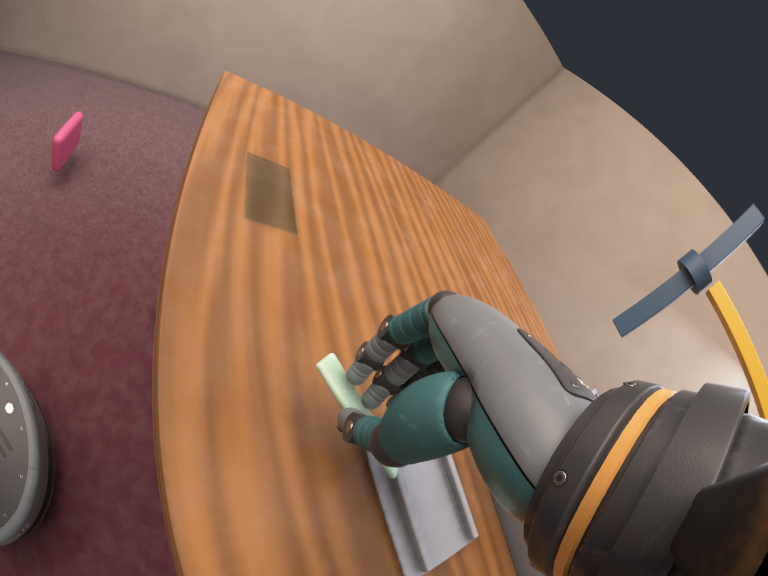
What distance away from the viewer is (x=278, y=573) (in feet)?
0.413

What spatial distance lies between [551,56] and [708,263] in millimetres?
2462

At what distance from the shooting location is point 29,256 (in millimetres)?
551

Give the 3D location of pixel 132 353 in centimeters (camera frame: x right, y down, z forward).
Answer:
(-73.2, 19.1, 71.6)

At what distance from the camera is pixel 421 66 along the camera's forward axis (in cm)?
178.7

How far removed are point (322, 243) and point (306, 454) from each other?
0.219 m

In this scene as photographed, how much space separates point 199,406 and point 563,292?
2.038 metres

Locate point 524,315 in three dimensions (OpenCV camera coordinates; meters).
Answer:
(0.334, 0.065, 0.708)

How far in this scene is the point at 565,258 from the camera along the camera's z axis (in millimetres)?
1806

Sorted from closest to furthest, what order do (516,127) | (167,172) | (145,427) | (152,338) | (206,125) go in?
(206,125) → (145,427) → (152,338) → (167,172) → (516,127)

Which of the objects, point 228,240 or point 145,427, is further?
point 145,427

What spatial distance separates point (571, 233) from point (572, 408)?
6.936ft

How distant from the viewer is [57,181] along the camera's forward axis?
0.709 meters

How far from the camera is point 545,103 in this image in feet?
6.629

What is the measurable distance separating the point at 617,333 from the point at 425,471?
1808mm

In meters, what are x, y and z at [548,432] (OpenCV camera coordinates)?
(0.040, 0.035, 0.065)

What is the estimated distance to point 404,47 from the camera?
164.4 cm

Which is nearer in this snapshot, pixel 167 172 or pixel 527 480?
pixel 527 480

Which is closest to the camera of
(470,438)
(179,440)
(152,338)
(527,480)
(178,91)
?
(527,480)

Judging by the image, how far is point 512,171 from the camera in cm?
218.6

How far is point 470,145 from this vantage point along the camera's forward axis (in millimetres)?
2484

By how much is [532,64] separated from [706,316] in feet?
6.994

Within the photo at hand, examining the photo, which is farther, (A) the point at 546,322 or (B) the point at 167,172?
(A) the point at 546,322
